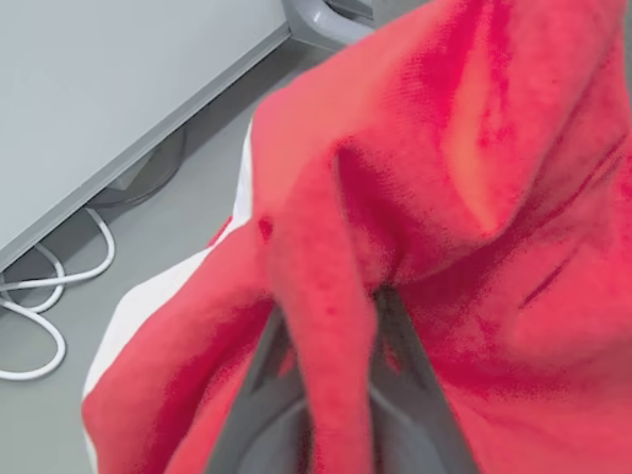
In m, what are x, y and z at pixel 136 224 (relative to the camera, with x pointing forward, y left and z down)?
(0.711, 0.205, -0.014)

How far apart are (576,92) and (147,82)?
613 mm

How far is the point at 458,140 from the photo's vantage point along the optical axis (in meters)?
0.092

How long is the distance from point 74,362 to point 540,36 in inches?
23.70

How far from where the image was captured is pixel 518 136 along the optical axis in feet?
0.290

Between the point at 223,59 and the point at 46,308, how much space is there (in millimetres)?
339

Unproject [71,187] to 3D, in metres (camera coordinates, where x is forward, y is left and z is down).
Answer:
(0.635, 0.249, -0.051)

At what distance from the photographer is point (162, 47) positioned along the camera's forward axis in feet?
2.107

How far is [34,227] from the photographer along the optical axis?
2.056 feet

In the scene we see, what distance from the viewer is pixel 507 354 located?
100mm

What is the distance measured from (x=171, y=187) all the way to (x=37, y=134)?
0.593 ft

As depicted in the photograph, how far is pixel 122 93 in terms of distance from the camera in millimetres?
631

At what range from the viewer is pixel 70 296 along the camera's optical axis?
2.165 feet

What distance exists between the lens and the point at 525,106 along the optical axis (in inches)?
3.52

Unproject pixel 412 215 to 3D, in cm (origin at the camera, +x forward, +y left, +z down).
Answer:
(8.4, -1.4, -0.3)

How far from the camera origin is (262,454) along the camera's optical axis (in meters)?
0.068

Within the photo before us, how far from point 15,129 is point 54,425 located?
0.275 m
